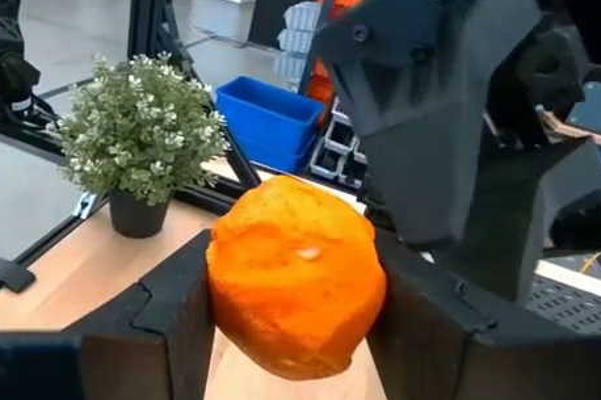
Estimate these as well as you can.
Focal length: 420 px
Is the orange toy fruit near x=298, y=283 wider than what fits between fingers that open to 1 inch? Yes
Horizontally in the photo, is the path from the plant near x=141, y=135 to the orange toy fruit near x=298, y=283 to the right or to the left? right
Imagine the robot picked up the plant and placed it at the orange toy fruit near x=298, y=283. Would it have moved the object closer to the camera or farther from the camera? closer
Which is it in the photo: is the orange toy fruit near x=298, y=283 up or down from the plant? down
